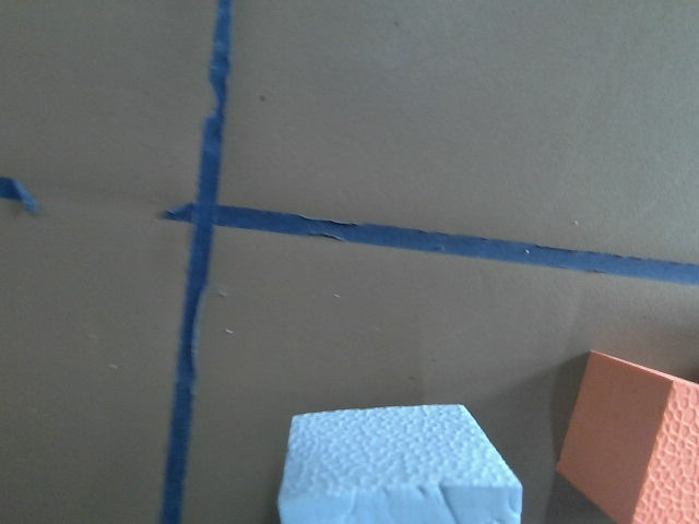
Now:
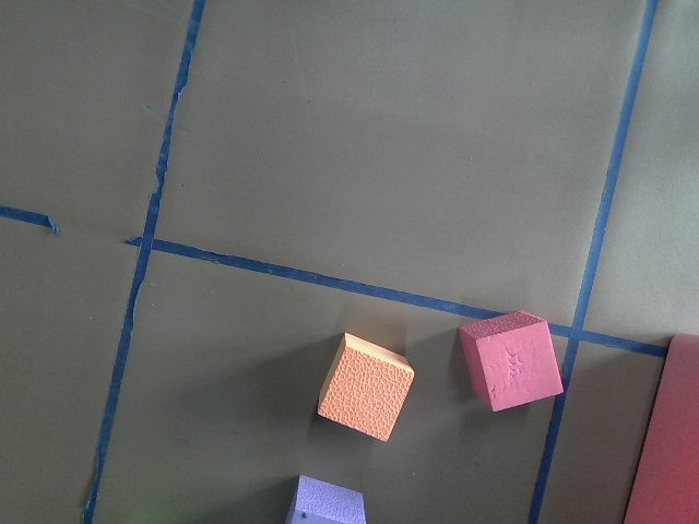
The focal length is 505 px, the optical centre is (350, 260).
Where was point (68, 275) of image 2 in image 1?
[61, 290]
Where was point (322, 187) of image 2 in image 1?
[526, 79]
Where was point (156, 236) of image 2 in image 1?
[222, 199]
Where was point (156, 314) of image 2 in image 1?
[235, 349]
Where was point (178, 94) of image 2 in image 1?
out of view
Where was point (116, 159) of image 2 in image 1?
[133, 61]
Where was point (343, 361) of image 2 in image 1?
[672, 414]
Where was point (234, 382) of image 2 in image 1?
hidden
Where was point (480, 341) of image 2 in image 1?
out of view
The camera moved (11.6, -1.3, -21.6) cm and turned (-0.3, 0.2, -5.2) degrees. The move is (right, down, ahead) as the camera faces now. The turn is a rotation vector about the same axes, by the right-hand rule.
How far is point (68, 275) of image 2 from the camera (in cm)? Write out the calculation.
Match in image 1: (61, 290)
Lens distortion: small
Without the rotation = (61, 290) rotated by (0.3, -0.2, 5.2) degrees = (57, 261)
Parallax in y = 261 - 275 = -14 px
Pixels from centre = 261 - 260 = 1 px
Depth = (focal length * move down - pixels from centre * move ahead) / parallax = (505 * (-1.3) - 1 * (-21.6)) / (-14) = (-656.5 - (-21.6)) / (-14) = -634.9 / (-14) = 45.4 cm
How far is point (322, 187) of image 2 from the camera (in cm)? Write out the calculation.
Match in image 1: (526, 79)
Lens distortion: small
Without the rotation = (526, 79) rotated by (0.3, -0.2, 5.2) degrees = (540, 93)
Parallax in x = 540 - 322 = 218 px
Pixels from centre = 540 - 350 = 190 px
Depth = (focal length * move right - pixels from centre * move ahead) / parallax = (505 * 11.6 - 190 * (-21.6)) / 218 = (5858 - (-4104)) / 218 = 9962 / 218 = 45.7 cm
